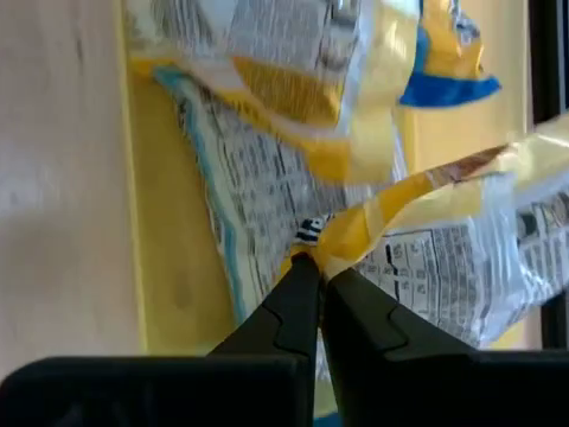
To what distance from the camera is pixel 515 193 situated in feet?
0.355

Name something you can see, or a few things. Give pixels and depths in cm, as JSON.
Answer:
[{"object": "yellow snack bag", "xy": [480, 242], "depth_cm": 10.3}]

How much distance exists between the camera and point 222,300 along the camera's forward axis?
0.197 metres

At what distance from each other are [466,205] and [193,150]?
0.415ft

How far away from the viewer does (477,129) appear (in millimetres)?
266

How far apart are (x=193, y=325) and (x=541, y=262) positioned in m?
0.150

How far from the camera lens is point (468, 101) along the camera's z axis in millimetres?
176

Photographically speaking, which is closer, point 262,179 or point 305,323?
point 305,323

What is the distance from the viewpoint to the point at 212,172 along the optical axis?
0.167m

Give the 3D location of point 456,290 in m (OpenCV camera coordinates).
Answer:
(0.047, 0.021, 0.104)

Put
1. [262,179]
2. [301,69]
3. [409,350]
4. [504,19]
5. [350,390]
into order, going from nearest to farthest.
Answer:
1. [409,350]
2. [350,390]
3. [301,69]
4. [262,179]
5. [504,19]

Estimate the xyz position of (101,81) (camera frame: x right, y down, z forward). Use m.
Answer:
(-0.080, -0.058, 0.168)

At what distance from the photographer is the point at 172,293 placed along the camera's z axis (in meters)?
0.187

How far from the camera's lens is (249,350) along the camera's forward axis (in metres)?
0.060

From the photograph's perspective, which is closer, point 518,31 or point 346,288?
point 346,288

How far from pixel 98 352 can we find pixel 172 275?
4.7 centimetres

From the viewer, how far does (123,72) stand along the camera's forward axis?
0.563 feet
